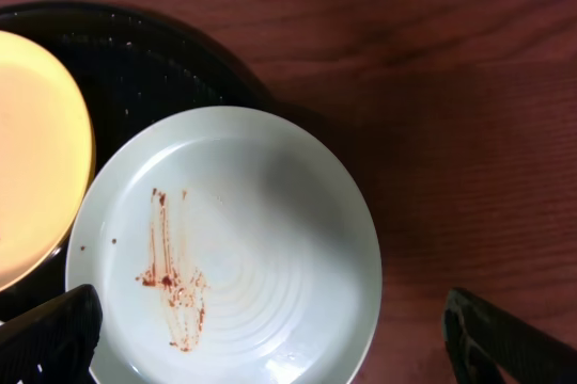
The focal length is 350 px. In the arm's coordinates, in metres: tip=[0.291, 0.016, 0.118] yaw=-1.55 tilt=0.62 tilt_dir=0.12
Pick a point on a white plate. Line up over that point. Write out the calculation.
White plate: pixel (249, 245)
Spot straight below the gripper: (282, 283)
Offset right in the image ≈ -0.021 m
Offset up in the image ≈ 0.023 m
Image right, in the arm's axes = (cos(yaw), sin(yaw)) = (cos(-1.55), sin(-1.55)) = (0.021, -1.000)
Image up, in the arm's axes = (-sin(yaw), cos(yaw)) = (1.000, 0.021)
Move = offset right × image right + offset up × image up = -0.021 × (0.021, -1.000) + 0.023 × (1.000, 0.021) = (0.023, 0.021) m
Goal = tip + move = (0.291, 0.016) + (0.023, 0.021) = (0.314, 0.037) m
Distance to move = √(0.023² + 0.021²) = 0.031 m
Already lined up (within 0.02 m)? 0.031 ≥ 0.02, so no
